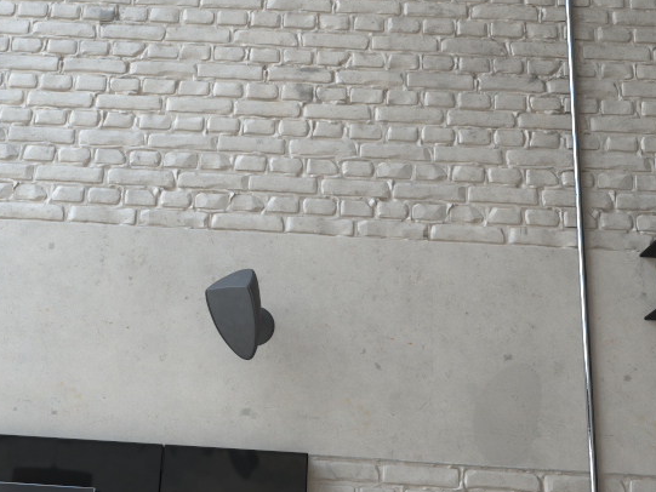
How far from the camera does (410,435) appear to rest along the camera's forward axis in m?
3.76

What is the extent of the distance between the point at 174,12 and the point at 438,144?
117 cm

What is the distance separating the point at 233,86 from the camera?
411 cm

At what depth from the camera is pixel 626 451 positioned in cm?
377

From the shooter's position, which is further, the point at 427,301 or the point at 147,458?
the point at 427,301

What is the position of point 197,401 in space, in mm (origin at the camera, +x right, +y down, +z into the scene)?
(-455, 537, 3759)

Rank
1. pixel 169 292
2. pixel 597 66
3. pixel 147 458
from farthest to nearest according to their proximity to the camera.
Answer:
pixel 597 66, pixel 169 292, pixel 147 458

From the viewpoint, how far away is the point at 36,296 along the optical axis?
151 inches

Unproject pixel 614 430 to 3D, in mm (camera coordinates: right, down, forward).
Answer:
(966, 621, 3791)

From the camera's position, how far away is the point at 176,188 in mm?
3997

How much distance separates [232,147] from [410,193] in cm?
69

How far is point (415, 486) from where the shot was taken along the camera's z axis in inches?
147

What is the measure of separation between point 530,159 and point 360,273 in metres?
0.78

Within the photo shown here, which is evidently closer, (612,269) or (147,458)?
(147,458)

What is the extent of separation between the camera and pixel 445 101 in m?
4.13

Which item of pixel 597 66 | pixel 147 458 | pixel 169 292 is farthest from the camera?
pixel 597 66

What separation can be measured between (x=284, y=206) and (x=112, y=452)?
3.50 feet

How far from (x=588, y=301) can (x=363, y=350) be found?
82cm

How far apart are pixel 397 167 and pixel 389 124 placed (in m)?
0.18

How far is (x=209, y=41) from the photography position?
417 cm

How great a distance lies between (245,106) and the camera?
409cm

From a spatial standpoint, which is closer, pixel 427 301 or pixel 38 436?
pixel 38 436

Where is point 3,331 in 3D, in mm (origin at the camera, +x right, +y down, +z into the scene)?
(-1158, 305, 3798)
